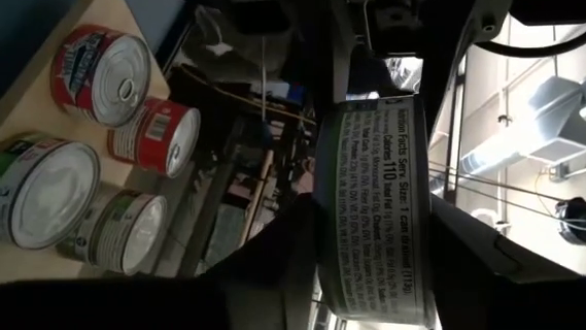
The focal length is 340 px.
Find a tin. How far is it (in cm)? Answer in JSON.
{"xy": [48, 165], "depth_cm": 23.5}
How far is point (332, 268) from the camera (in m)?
0.093
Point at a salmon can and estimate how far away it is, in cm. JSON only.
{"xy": [101, 62], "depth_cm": 25.9}
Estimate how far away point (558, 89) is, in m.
2.512
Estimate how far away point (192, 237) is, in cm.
280.6
